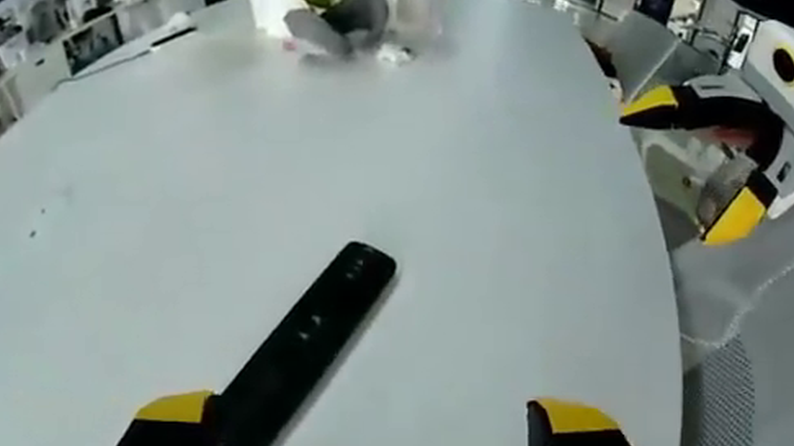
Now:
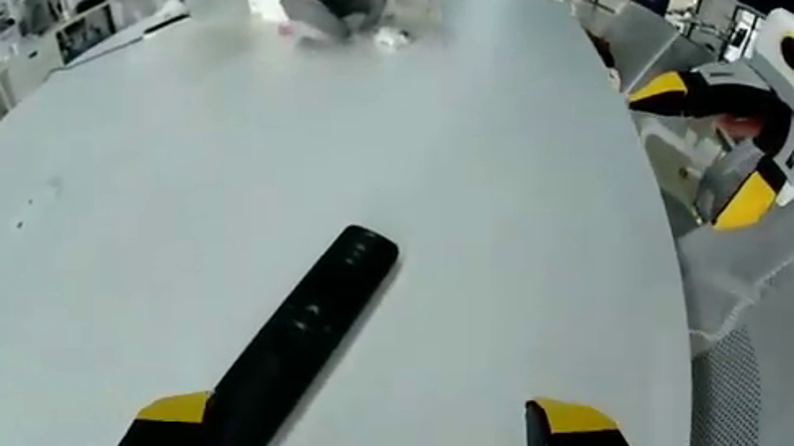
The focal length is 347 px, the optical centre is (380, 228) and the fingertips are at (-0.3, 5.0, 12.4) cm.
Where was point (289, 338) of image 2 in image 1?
[292, 348]
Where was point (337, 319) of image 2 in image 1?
[338, 328]
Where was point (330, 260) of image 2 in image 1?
[332, 275]
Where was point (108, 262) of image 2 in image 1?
[117, 273]
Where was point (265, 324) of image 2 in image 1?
[269, 335]
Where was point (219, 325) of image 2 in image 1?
[226, 336]
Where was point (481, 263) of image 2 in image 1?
[476, 275]
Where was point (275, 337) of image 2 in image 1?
[278, 347]
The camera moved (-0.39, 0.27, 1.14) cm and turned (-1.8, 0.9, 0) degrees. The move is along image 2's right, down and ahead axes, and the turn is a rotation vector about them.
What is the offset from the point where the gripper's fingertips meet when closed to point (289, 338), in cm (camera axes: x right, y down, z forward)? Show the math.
Same point in image 1: (292, 348)
Lens distortion: small
Corrected for the turn = (292, 348) rotated by (1.8, -0.9, 0) degrees = (287, 336)
Parallax in x = 287 - 289 = -2 px, too small to triangulate
Depth by eye: about 16.6 cm
Right of the camera: about -4.6 cm
Down from the camera: about 5.6 cm
From the fingertips = (right, down, depth) - fingertips = (-4.6, 5.6, 16.6) - (-0.3, 5.0, 12.4) = (-4.3, 0.6, 4.2) cm
Between the fingers? no
